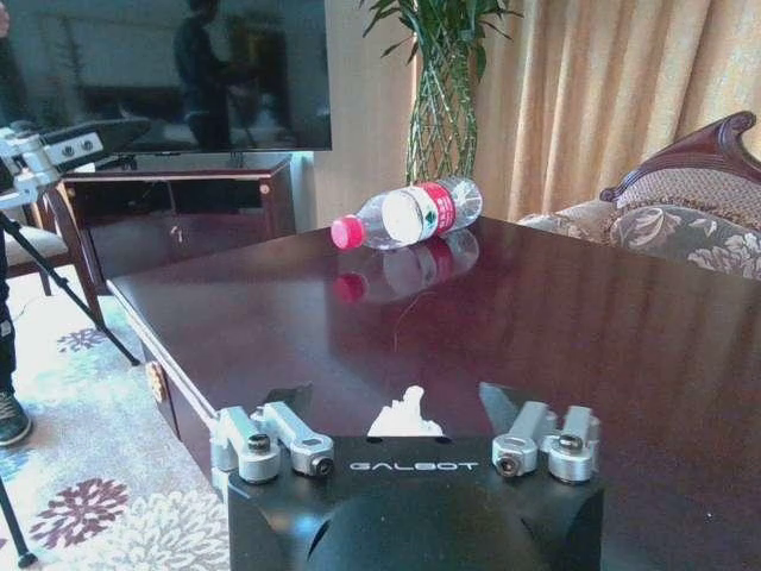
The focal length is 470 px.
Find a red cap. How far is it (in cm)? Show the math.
Location: (347, 231)
Edges: (331, 236), (364, 228)
Span in pixels = sqrt((364 - 331)**2 + (236 - 228)**2) = 34 px
Physical span ~ 3.5 cm
Depth = focal length * physical span / span in pixels = 470 * 3.5 / 34 = 48.4 cm
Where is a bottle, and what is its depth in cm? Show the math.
Location: (402, 217)
Edges: (398, 190), (414, 242)
Span in pixels = sqrt((414 - 398)**2 + (242 - 190)**2) = 54 px
Physical span ~ 5.9 cm
Depth = focal length * physical span / span in pixels = 470 * 5.9 / 54 = 51.4 cm
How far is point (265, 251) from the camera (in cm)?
53.5
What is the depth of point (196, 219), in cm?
230.6
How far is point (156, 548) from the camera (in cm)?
108.1
